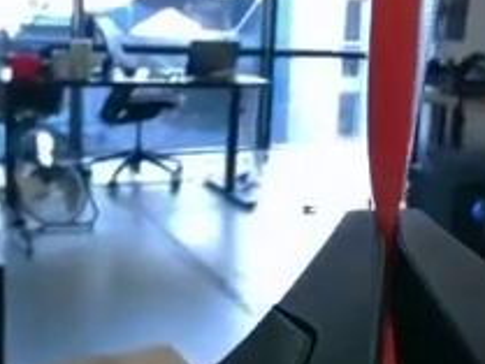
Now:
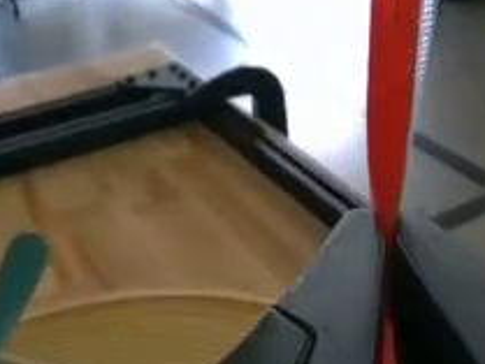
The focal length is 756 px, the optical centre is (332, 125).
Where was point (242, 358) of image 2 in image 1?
on the gripper
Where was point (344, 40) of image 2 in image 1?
hidden
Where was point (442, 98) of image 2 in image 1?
out of view
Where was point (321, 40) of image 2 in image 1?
hidden
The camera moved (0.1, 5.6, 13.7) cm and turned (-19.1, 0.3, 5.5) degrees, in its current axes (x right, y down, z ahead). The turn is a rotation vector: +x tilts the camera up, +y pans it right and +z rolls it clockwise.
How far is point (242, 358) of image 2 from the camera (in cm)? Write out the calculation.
In image 1: it moves with the camera, so can't triangulate
Depth by eye ~ 6.5 cm
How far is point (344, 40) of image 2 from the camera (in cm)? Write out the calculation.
In image 1: hidden, so can't triangulate
Depth by eye ~ 323.7 cm
